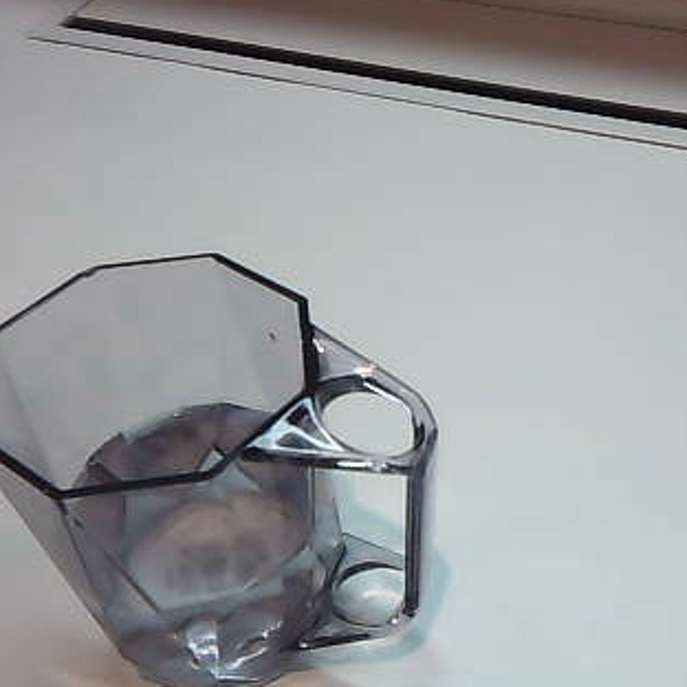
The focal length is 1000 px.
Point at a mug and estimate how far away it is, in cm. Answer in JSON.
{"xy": [146, 412], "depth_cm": 27.6}
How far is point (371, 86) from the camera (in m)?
0.505
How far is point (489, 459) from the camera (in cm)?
34.2
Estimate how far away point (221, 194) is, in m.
0.449
